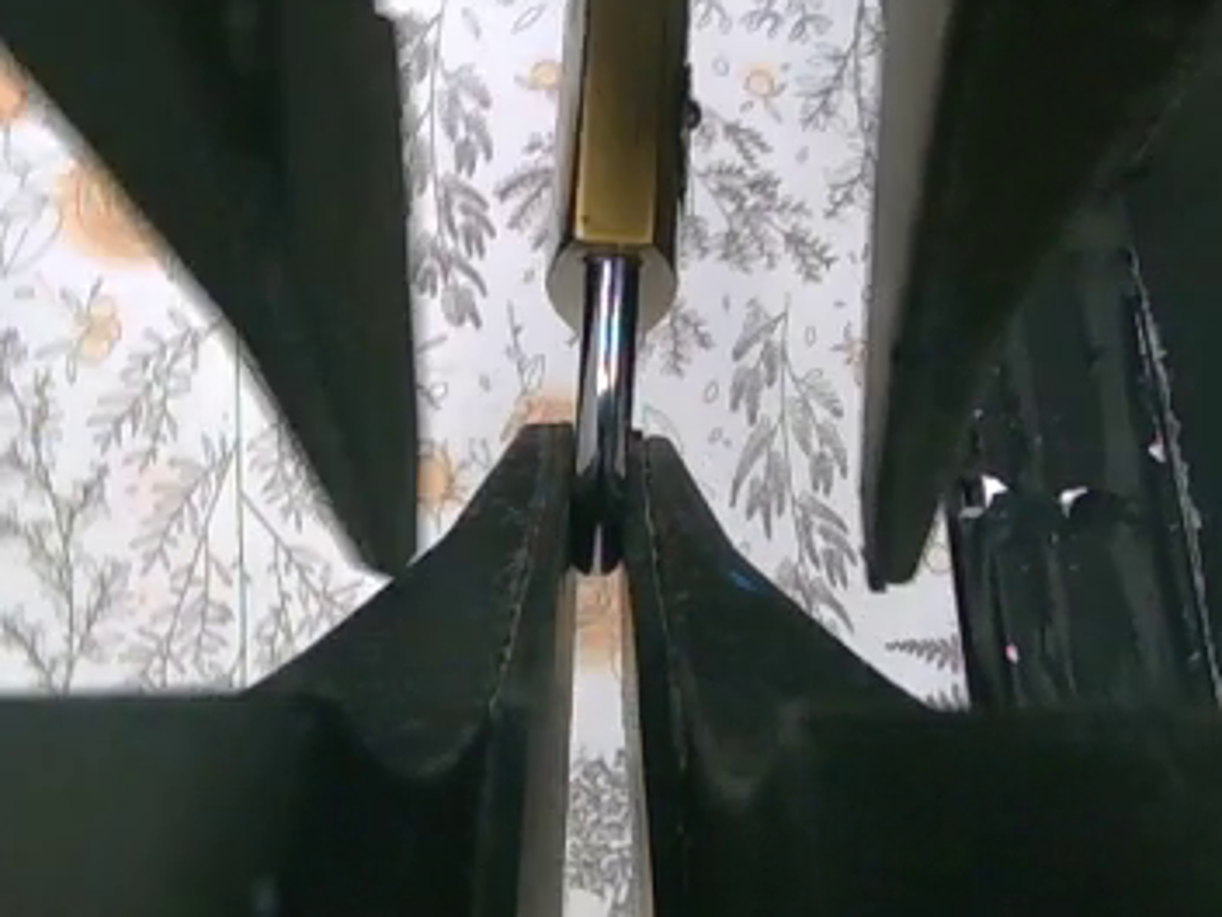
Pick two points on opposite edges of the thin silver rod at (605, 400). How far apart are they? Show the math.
Real size ≈ 2.9 cm
Edge pixels: (598, 571), (612, 259)
Size in pixels = sqrt((612 - 598)^2 + (571 - 259)^2) = 312 px
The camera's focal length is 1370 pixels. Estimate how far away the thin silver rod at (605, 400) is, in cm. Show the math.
Depth = focal length * real size / size in pixels = 1370 * 2.9 / 312 = 12.7 cm
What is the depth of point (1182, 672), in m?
0.396
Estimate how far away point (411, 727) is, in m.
0.071
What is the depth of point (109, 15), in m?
0.094
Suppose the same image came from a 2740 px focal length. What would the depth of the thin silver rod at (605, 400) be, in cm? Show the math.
Depth = focal length * real size / size in pixels = 2740 * 2.9 / 312 = 25.5 cm
